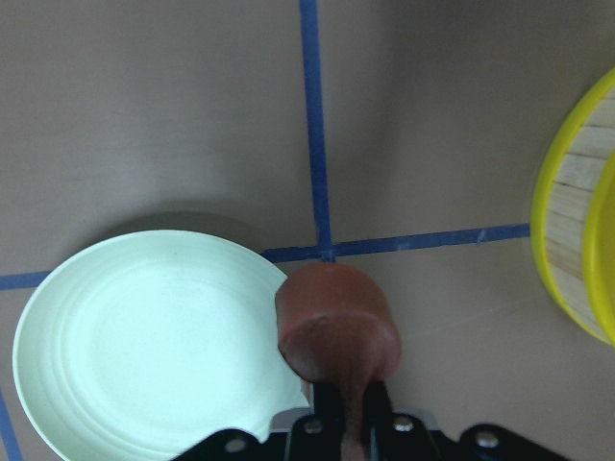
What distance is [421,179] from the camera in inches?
11.80

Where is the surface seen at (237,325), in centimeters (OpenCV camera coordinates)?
(-5.2, 6.7, 31.2)

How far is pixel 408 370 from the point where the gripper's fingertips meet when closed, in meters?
0.198

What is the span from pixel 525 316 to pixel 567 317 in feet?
0.111

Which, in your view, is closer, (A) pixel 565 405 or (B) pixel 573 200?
(B) pixel 573 200

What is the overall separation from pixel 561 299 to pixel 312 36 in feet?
0.783

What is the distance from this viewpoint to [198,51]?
268 millimetres

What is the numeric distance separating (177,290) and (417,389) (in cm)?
19.8

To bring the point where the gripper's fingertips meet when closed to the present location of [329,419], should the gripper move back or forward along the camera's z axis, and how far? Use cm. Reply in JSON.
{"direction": "back", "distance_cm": 4.2}

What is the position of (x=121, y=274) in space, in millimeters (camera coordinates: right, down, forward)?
(-123, 29, 287)

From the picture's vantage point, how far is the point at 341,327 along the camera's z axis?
6.22 inches

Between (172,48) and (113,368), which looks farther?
(113,368)

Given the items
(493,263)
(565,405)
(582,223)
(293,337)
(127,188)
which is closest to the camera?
(293,337)

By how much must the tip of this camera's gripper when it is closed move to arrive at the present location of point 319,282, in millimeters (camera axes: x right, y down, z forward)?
(-9, -37, 21)

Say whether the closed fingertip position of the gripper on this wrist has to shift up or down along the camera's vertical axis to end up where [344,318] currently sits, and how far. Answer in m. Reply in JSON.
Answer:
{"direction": "up", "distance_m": 0.026}

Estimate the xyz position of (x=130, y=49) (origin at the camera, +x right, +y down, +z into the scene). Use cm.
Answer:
(-10.8, -10.8, 26.5)

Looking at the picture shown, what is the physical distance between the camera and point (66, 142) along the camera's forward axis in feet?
0.907

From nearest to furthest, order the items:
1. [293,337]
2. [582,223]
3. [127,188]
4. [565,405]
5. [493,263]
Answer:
[293,337] < [582,223] < [127,188] < [493,263] < [565,405]

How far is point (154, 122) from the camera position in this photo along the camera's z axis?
27.7cm

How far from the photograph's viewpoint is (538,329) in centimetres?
34.0

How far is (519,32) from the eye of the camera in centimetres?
27.8

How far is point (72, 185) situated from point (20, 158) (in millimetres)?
34

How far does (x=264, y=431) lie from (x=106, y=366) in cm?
12.2

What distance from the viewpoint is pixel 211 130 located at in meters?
0.281

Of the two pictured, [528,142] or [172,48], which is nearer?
[172,48]

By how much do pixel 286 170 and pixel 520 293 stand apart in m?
0.195

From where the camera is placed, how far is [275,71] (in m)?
0.274
